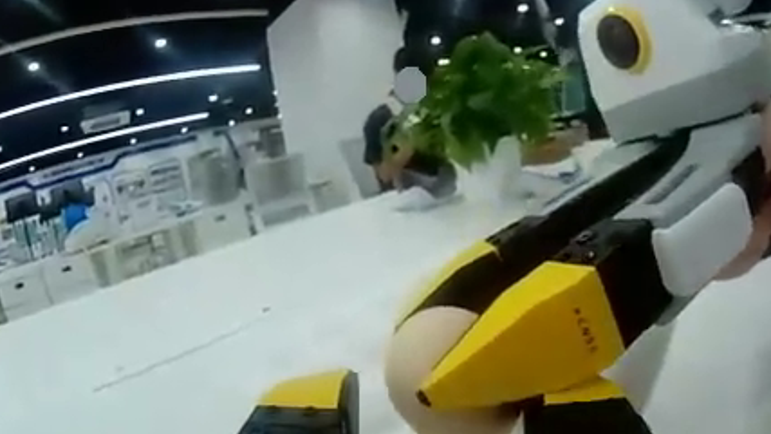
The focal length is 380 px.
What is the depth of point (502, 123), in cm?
69.5
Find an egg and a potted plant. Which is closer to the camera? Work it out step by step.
Egg: at (423, 339), depth ~ 9.8 cm
Potted plant: at (486, 107), depth ~ 67.0 cm
Comparison: 9.8 < 67.0
Answer: egg
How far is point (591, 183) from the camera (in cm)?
14.3
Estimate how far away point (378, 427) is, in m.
0.154
